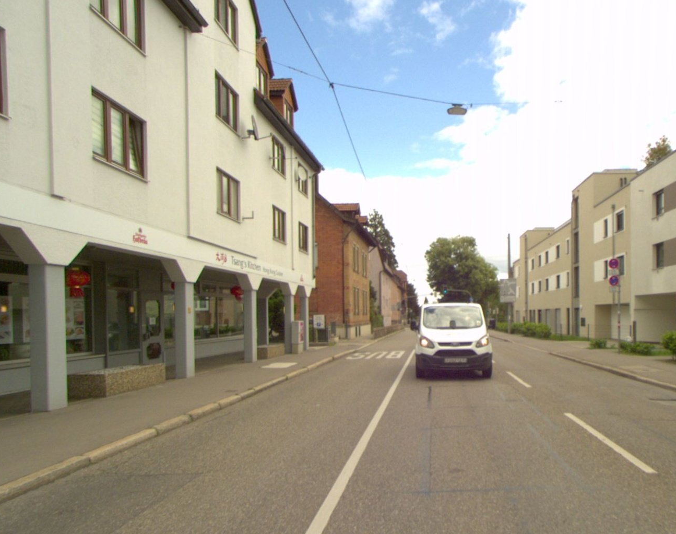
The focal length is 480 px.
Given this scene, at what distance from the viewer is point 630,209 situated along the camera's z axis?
87.3 ft

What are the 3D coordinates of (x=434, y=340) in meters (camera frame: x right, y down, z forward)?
(2.53, 1.89, 11.80)

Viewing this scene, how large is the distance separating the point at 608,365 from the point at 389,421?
10.4 metres

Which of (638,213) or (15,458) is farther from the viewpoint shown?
(638,213)

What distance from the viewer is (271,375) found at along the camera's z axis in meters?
14.0

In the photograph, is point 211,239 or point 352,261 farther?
point 352,261

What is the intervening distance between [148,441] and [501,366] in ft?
38.9

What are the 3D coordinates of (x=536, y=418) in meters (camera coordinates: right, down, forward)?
(3.33, 2.51, 7.24)

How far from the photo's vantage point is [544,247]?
158 feet

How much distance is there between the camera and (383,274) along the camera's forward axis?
190 ft

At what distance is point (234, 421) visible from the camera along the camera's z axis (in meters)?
8.42

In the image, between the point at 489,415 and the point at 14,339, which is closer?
the point at 489,415

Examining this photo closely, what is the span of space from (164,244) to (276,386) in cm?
420

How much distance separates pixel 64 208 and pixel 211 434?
15.6 feet

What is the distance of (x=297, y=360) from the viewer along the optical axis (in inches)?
733

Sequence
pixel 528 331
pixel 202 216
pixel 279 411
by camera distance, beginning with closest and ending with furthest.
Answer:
pixel 279 411, pixel 202 216, pixel 528 331

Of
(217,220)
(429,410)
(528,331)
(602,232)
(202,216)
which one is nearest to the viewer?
(429,410)

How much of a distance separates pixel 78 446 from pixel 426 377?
838 centimetres

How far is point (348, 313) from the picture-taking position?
3492 centimetres

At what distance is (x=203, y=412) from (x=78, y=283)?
4.44 m

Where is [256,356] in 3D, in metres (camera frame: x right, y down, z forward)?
(-2.66, 3.18, 17.20)

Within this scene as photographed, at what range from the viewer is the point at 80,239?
972 cm

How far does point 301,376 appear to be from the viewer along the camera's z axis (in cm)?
1416
